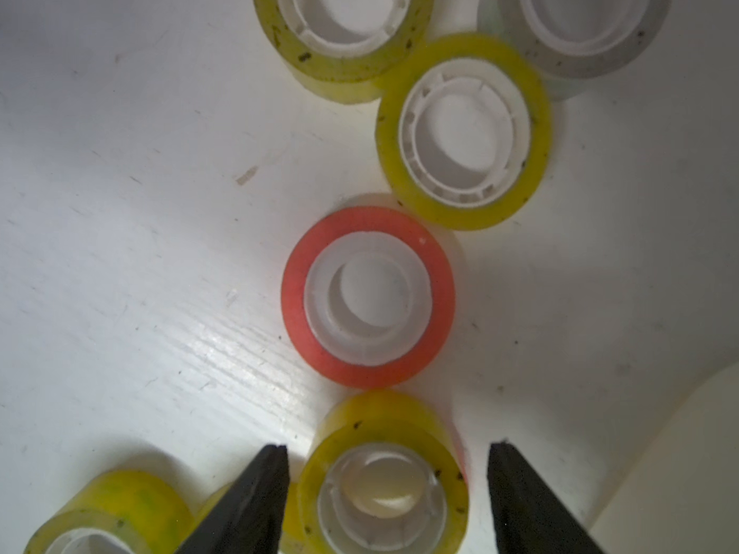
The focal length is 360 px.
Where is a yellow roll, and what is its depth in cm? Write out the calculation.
Pixel: (343, 65)
Opposite edges: (260, 24), (428, 24)
Span in pixels = 428 - 260 = 168 px
Actual span ≈ 4.4 cm
Depth = focal length * actual span / span in pixels = 360 * 4.4 / 168 = 9.4 cm
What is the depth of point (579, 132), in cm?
11.0
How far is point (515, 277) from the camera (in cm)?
11.5
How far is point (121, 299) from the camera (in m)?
0.12
